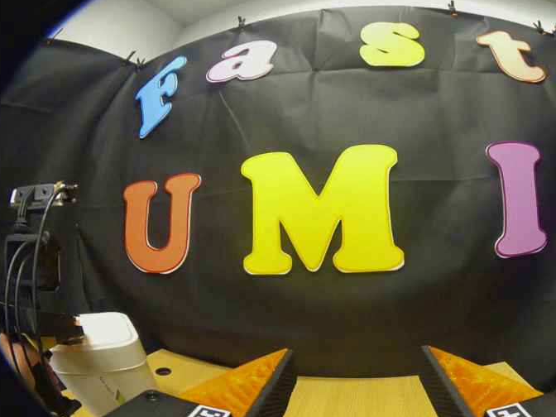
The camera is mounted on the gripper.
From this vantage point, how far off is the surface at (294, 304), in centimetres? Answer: 57.2 cm, roughly.
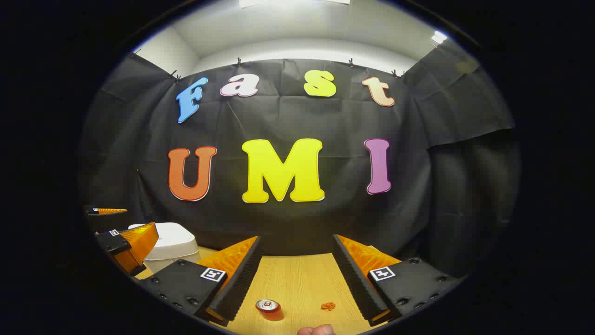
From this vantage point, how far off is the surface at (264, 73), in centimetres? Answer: 69.5 cm, roughly.
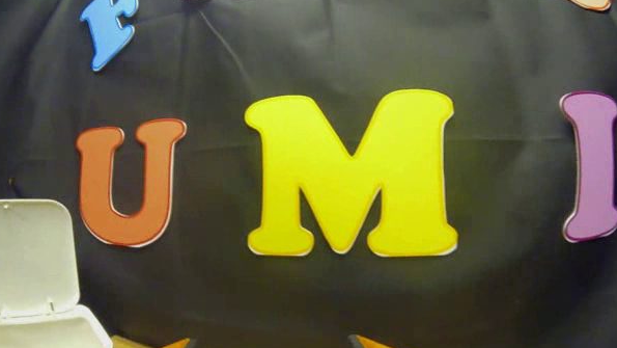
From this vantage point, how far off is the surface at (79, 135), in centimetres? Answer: 67.1 cm, roughly.
